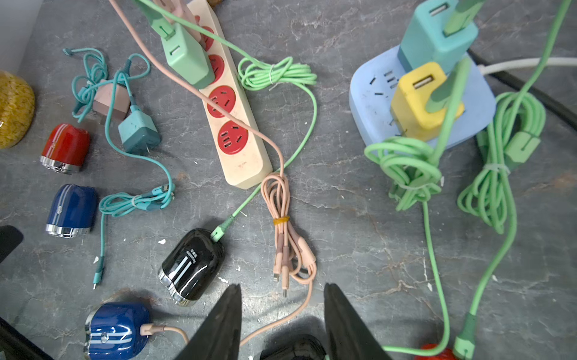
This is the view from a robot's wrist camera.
Tallying items from right to left across the image, does the blue socket block at (372, 103) get tallied before the blue shaver?
A) no
B) yes
-> B
From the camera's view, to catch the blue socket block at (372, 103) before it topples sideways into the blue shaver, put the support on its right or left side?
A) left
B) right
-> A
